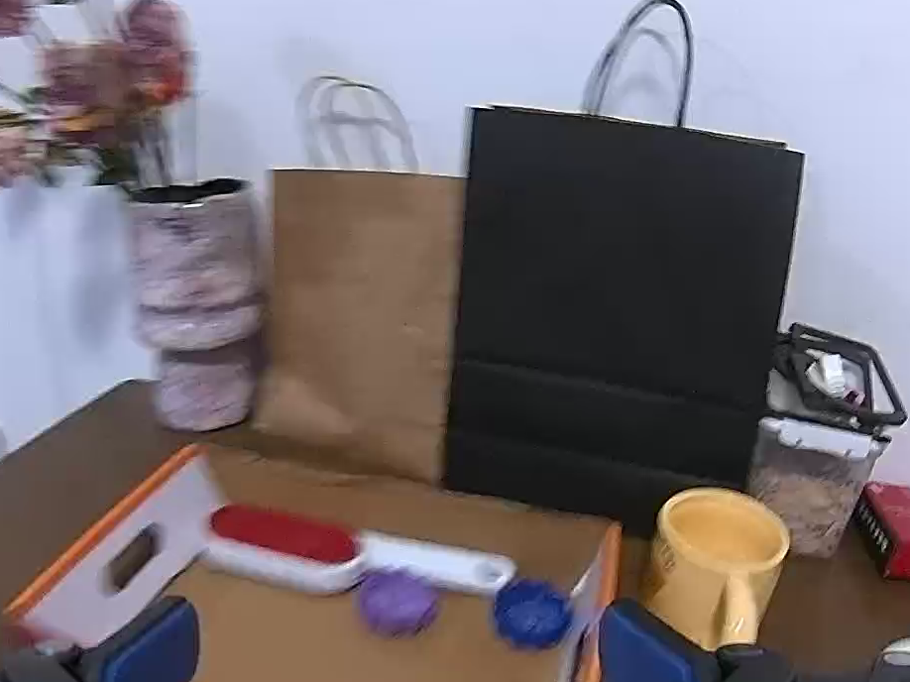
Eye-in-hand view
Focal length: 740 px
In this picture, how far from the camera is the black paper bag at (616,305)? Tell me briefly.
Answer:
It's about 0.523 metres away.
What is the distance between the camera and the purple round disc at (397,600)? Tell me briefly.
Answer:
It's about 0.487 metres away.
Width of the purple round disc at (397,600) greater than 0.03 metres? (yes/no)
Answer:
yes
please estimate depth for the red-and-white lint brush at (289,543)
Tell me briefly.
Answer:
Somewhere near 0.528 metres.
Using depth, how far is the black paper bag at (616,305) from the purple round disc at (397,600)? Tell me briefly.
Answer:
~0.264 metres
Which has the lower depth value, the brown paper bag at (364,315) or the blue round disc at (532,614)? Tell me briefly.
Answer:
That would be the blue round disc.
